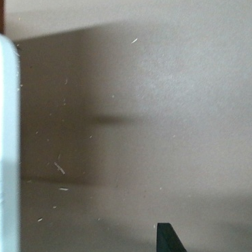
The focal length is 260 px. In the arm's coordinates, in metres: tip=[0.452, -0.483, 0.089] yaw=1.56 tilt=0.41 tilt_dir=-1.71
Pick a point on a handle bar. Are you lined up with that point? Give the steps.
Handle bar: pixel (2, 156)
Spot straight below the gripper: (125, 191)
Error right in the picture ≈ -0.007 m
Error up in the picture ≈ 0.054 m
Picture right, in the arm's axes = (cos(yaw), sin(yaw)) = (cos(1.56), sin(1.56)) = (0.011, 1.000)
Picture up, in the arm's axes = (-sin(yaw), cos(yaw)) = (-1.000, 0.011)
Move = error right · picture right + error up · picture up = -0.007 · (0.011, 1.000) + 0.054 · (-1.000, 0.011) = (-0.054, -0.006) m
Goal = tip + move = (0.452, -0.483) + (-0.054, -0.006) = (0.398, -0.489) m
Distance to move = √((-0.054)² + (-0.006)²) = 0.054 m
Lined up (within 0.02 m)? 0.054 ≥ 0.02, so no
